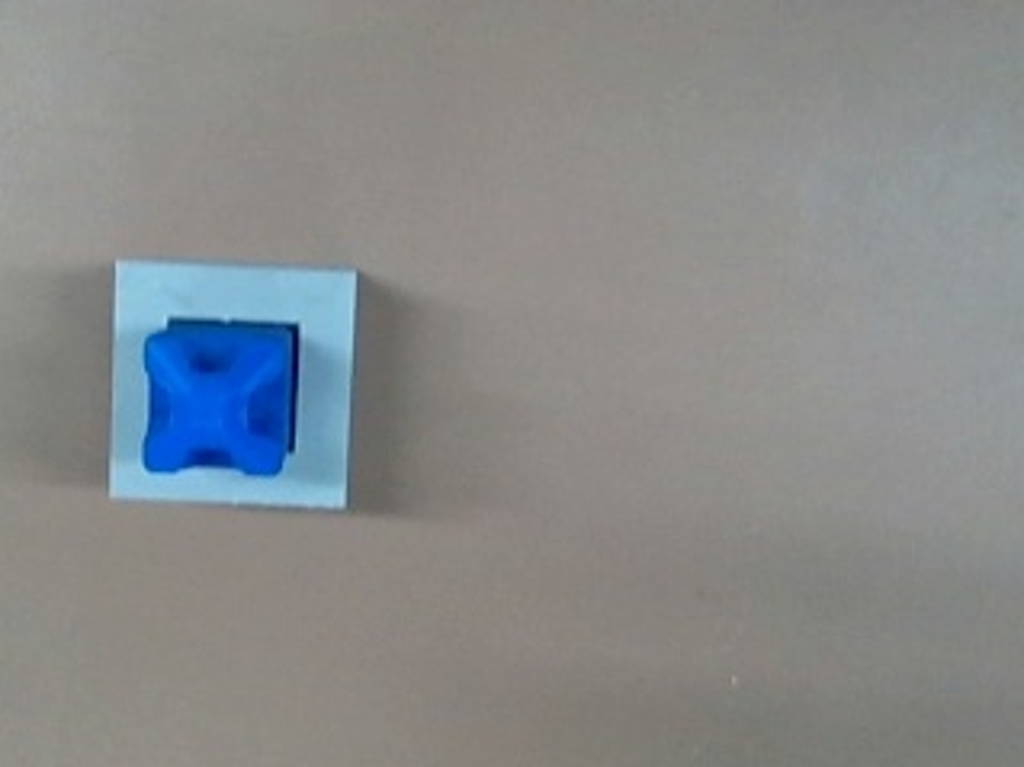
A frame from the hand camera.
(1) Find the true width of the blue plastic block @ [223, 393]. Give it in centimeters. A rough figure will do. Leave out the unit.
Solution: 5
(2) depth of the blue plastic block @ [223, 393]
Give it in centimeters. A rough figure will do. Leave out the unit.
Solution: 41
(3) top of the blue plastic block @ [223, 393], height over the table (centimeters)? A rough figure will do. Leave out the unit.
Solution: 14
